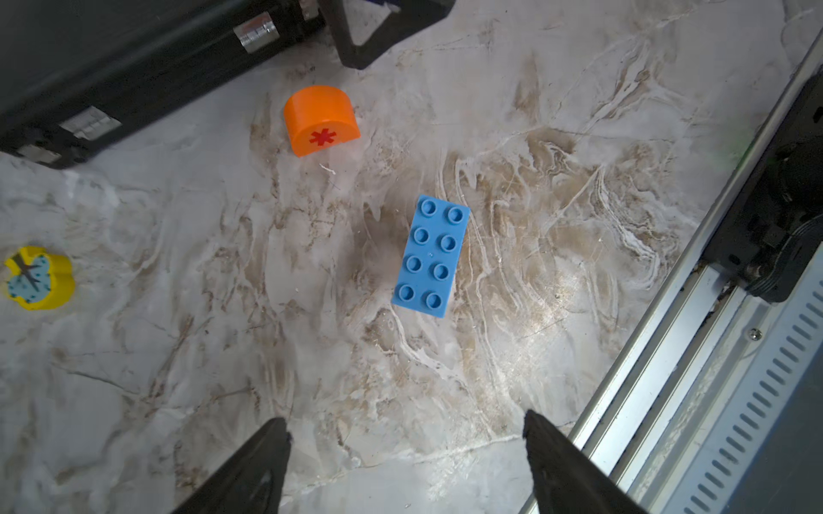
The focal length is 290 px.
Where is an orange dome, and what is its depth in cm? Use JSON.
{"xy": [321, 120], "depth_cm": 24.1}
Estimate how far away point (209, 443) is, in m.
0.258
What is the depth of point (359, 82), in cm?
28.3
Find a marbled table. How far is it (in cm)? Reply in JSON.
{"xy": [177, 356], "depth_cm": 26.5}
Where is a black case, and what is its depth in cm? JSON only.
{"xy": [111, 58], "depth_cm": 22.3}
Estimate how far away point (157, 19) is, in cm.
22.4
